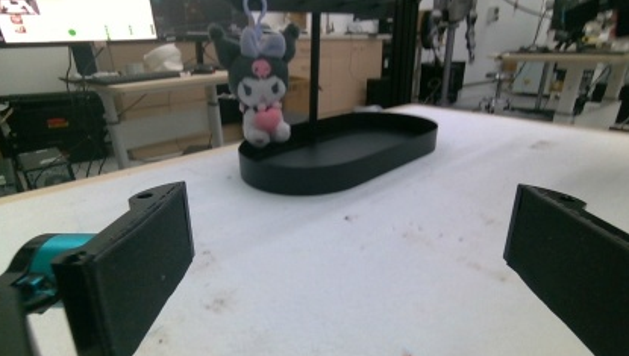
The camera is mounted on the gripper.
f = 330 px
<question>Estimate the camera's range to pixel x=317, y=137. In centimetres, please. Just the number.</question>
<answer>48.6</answer>
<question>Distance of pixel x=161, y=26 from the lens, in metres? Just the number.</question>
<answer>1.675</answer>
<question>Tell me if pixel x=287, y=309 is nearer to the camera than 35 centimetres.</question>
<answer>Yes</answer>
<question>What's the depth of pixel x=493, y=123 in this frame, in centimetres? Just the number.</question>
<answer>58.6</answer>
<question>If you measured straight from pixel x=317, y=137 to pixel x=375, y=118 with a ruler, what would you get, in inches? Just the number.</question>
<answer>4.5</answer>
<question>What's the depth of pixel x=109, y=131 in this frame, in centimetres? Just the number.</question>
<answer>162.3</answer>
